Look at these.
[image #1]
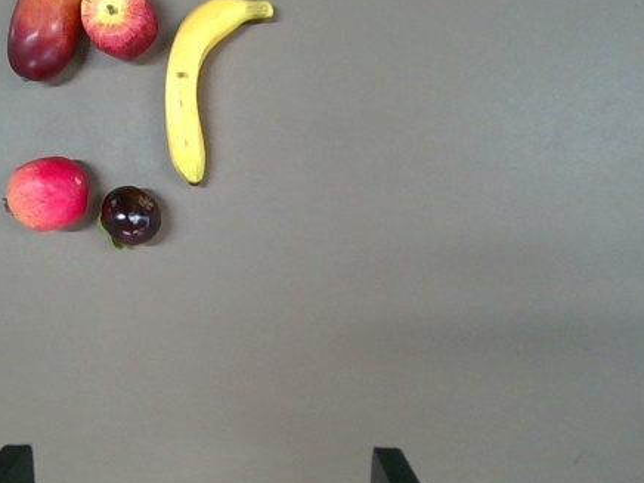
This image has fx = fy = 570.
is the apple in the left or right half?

left

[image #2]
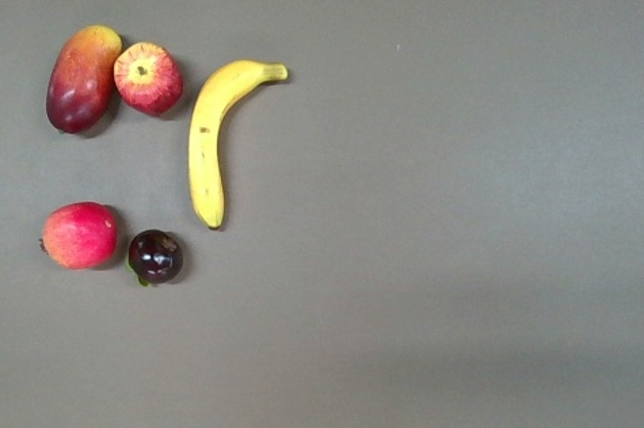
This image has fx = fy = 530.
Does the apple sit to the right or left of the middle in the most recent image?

left

